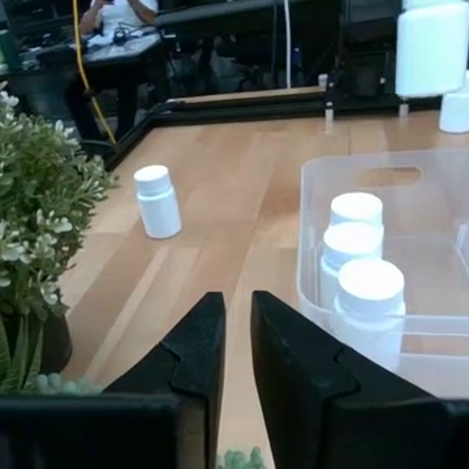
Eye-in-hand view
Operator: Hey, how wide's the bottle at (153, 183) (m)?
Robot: Approximately 0.038m.
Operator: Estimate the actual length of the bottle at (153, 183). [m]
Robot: Maybe 0.080m.
